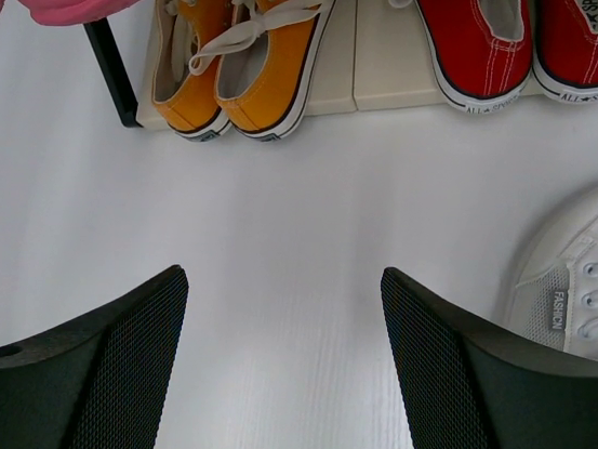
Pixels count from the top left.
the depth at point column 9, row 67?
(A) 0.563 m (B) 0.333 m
(A)
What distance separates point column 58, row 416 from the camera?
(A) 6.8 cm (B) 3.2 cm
(A)
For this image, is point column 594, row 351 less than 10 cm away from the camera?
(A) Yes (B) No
(B)
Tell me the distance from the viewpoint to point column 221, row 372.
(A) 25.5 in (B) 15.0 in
(B)
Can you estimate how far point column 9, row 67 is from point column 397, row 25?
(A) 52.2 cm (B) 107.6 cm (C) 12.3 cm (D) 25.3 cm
(A)
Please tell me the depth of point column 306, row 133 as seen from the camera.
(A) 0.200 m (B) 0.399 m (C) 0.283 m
(B)
